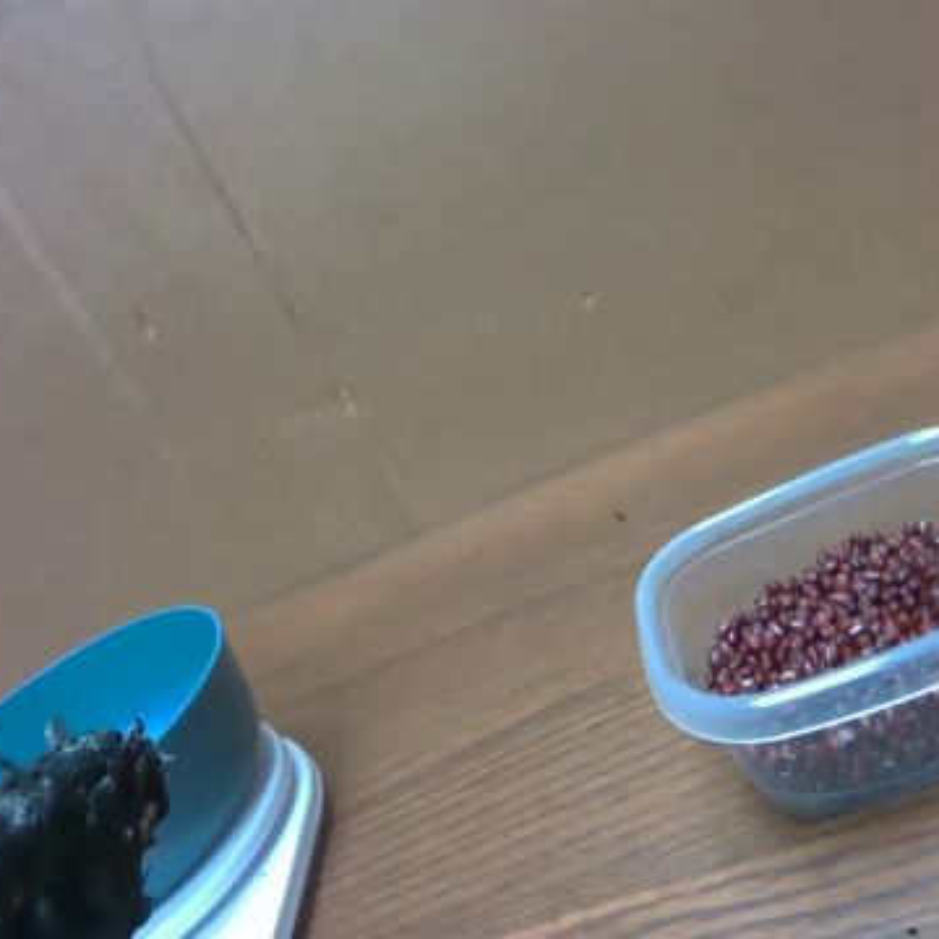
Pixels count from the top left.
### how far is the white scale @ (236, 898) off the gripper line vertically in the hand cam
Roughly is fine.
Down: 23cm.

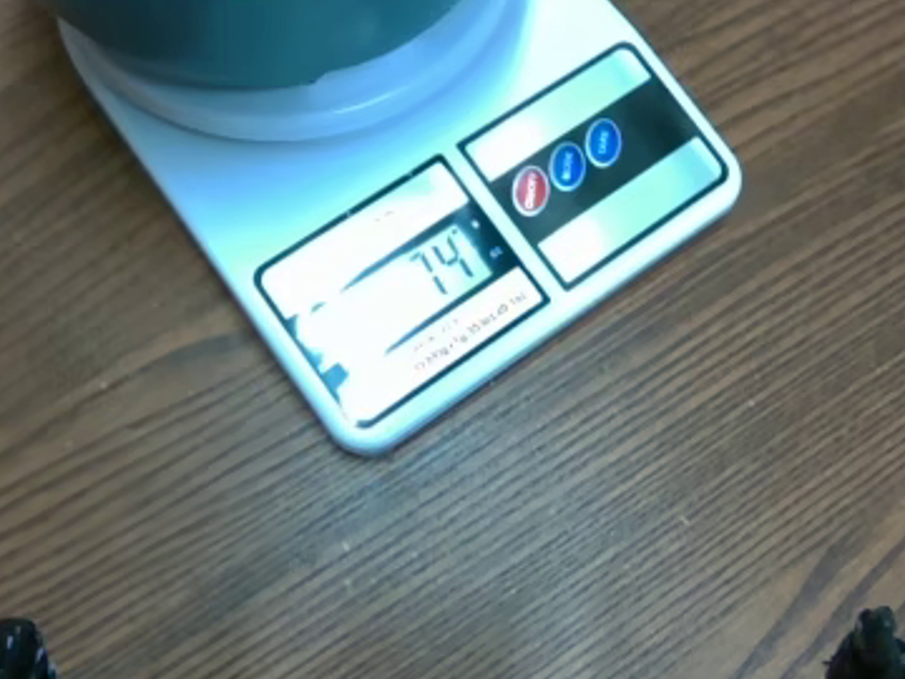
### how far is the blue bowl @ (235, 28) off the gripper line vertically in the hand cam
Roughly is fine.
Up: 6cm.

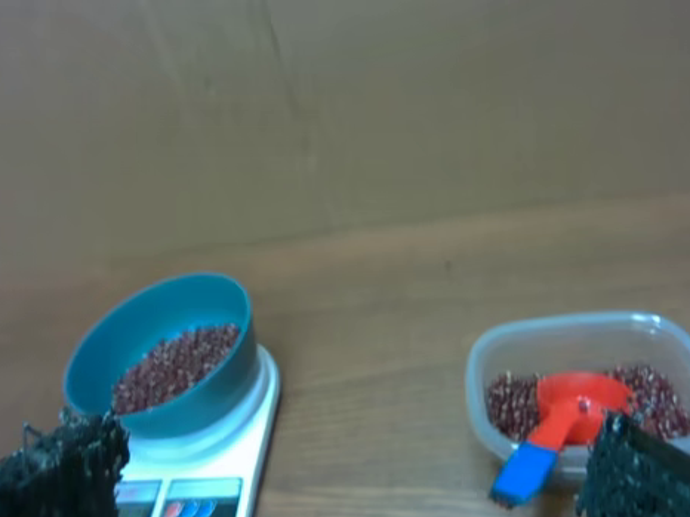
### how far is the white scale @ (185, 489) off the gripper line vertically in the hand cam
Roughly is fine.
Down: 26cm.

